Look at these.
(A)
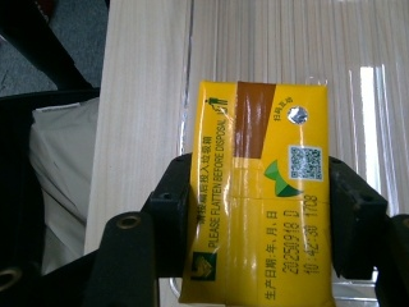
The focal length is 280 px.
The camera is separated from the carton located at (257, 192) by 3 inches.
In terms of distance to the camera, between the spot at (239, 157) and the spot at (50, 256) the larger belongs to the spot at (50, 256).
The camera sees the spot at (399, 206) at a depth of 7 inches.
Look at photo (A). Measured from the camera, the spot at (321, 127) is 3 inches away.
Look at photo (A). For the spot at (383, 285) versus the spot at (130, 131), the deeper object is the spot at (130, 131).
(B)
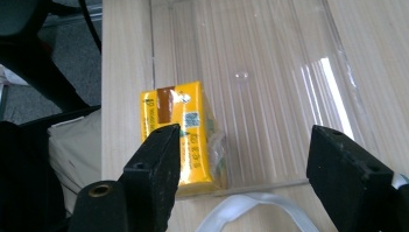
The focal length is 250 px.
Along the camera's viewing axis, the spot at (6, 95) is 45 inches out.
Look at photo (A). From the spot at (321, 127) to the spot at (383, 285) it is 2 inches.
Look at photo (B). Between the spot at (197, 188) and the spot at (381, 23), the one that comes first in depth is the spot at (197, 188).
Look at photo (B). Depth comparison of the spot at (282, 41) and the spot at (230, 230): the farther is the spot at (282, 41).
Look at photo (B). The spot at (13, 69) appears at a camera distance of 17 inches.
